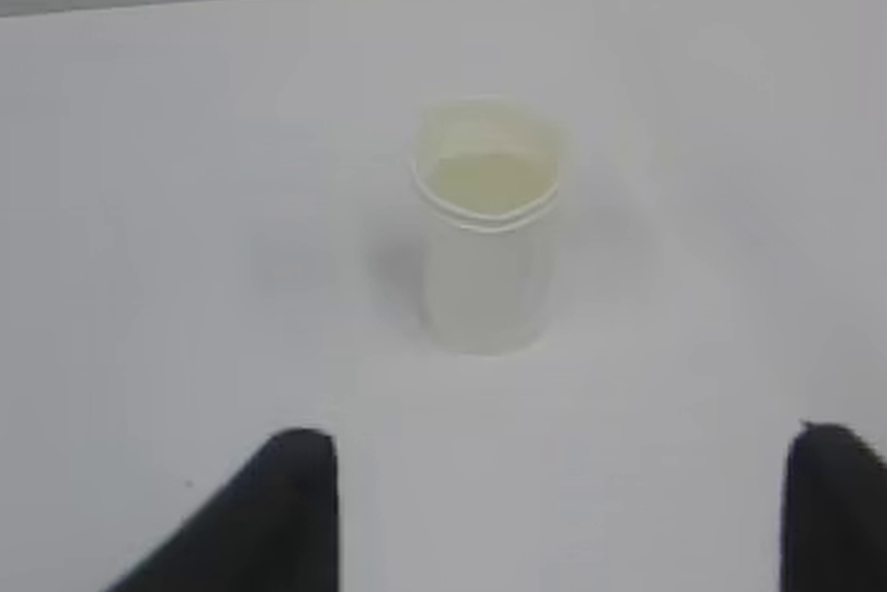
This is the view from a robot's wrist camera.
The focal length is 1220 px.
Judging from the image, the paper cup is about 10.7cm long.
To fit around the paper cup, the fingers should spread 5.1cm.
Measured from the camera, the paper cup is 46.0cm away.
